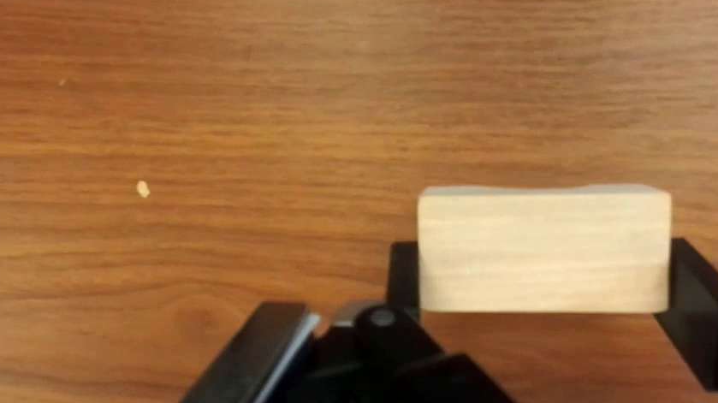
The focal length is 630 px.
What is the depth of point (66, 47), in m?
0.227
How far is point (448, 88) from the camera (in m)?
0.211
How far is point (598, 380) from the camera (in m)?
0.204
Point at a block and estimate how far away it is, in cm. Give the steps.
Location: (527, 251)
Edge pixels: (419, 248), (669, 248)
Size in pixels = 669 - 419 = 250 px
Real size: about 6.1 cm
Distance from the camera = focal length * real size / size in pixels = 630 * 6.1 / 250 = 15.4 cm
